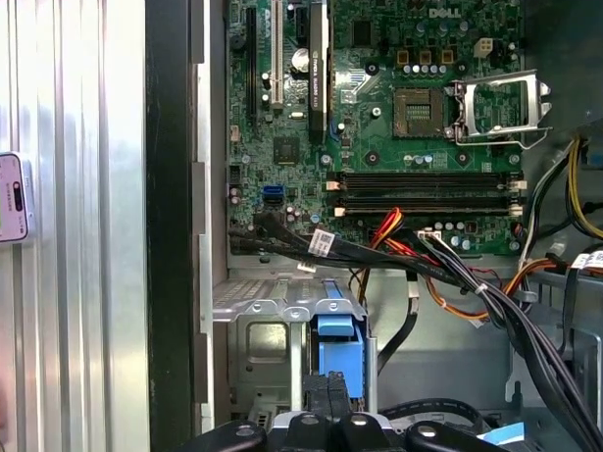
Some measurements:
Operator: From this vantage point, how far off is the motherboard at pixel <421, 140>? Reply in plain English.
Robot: The camera is 32.3 centimetres from the motherboard at pixel <421, 140>.
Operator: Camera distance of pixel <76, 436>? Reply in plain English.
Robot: It's roughly 34.2 centimetres from the lens.
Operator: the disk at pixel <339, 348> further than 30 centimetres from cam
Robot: No
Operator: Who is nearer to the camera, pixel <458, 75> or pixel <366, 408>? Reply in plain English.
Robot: Pixel <366, 408> is closest.
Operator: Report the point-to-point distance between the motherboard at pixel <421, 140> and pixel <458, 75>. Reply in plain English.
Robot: Straight line: 6.3 centimetres.
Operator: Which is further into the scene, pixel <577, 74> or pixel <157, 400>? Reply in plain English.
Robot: Pixel <577, 74> is farther.
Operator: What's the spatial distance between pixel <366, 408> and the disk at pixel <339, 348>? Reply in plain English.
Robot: It's about 3.6 centimetres.
